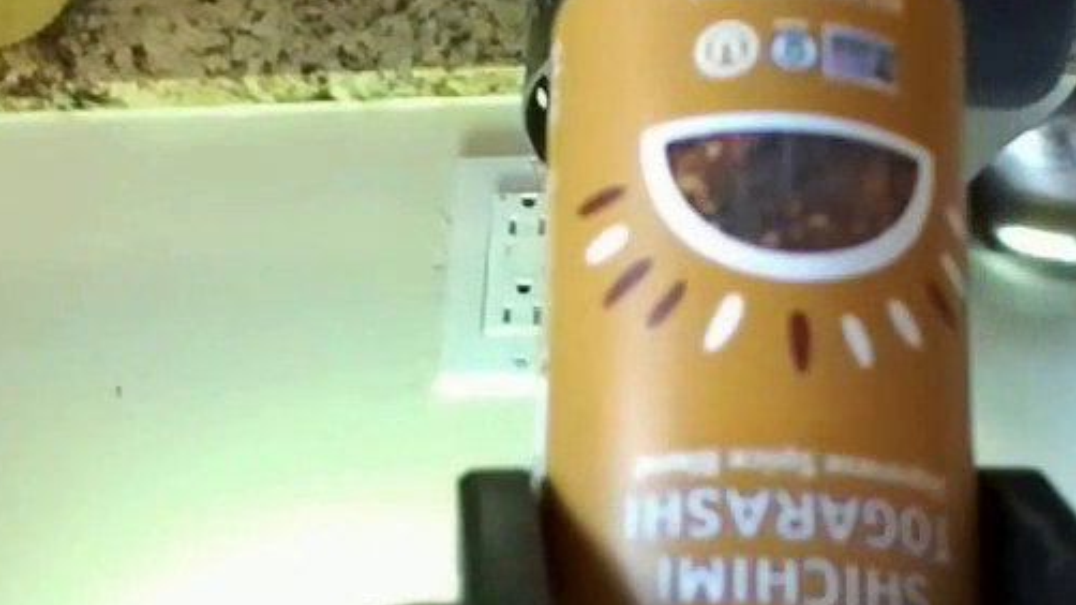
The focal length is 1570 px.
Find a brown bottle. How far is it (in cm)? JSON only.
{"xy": [774, 243], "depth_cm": 15.4}
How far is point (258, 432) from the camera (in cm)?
65.3
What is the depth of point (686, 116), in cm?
15.9
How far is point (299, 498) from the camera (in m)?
0.637
